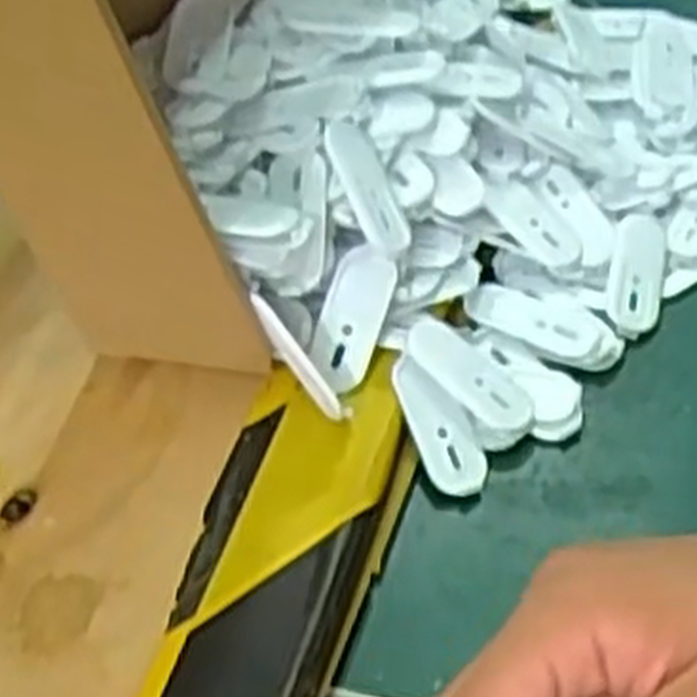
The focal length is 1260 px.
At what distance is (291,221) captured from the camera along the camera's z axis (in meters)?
0.38

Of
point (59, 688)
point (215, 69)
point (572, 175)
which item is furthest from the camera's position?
point (572, 175)

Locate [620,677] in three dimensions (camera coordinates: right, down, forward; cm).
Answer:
(5.7, 6.9, 26.8)

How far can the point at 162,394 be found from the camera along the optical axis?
419 millimetres

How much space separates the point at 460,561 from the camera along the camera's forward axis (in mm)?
382

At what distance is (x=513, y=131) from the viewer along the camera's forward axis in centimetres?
45.3

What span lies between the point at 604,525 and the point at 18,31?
0.22 metres

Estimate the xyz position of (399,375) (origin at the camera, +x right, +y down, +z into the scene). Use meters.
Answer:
(0.017, 0.008, 0.405)

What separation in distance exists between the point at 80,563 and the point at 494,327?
0.485 feet

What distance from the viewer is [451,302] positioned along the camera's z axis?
16.82 inches

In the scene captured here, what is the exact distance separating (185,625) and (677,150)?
25.0 centimetres

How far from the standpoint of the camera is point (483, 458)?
39.9cm

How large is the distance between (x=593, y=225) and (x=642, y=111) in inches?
2.70

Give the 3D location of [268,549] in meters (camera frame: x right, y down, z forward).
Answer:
(-0.021, 0.056, 0.372)

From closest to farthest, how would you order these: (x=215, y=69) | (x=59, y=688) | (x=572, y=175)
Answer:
(x=59, y=688) → (x=215, y=69) → (x=572, y=175)

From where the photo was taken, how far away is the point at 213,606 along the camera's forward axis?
0.36 meters

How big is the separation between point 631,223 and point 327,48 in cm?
12.6

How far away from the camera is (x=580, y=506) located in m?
0.39

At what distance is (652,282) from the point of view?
437 mm

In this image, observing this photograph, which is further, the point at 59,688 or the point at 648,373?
the point at 648,373

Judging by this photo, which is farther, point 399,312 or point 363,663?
point 399,312

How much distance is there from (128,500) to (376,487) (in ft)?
0.24
